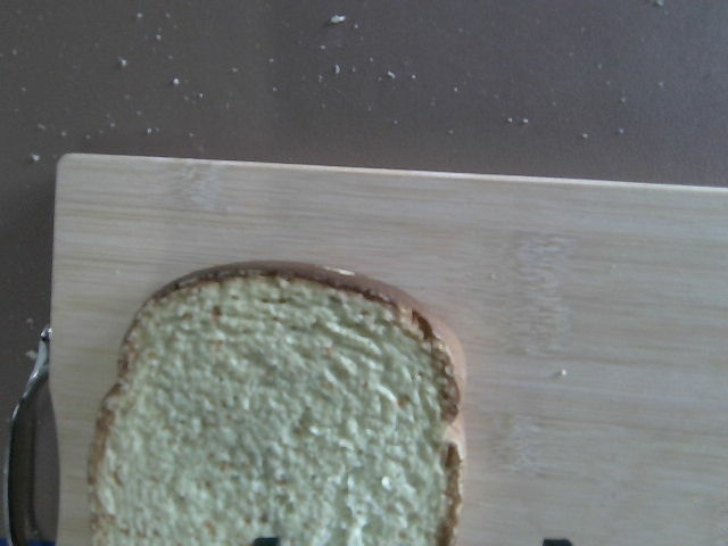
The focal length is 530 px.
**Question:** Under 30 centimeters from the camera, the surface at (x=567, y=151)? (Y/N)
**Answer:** Y

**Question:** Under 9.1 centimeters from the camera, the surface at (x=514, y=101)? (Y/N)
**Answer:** N

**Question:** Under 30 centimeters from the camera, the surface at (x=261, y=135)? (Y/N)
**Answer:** Y

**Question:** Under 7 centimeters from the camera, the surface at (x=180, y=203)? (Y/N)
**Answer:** N

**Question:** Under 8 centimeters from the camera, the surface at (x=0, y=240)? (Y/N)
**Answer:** N

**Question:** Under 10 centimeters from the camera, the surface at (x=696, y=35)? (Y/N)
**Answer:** N

